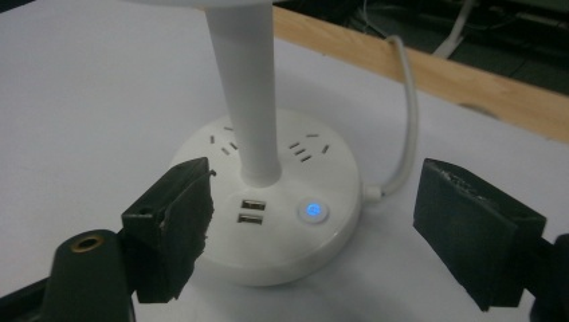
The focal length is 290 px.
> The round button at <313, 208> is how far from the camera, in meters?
0.16 meters.
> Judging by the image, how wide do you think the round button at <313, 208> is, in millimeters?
16 millimeters.
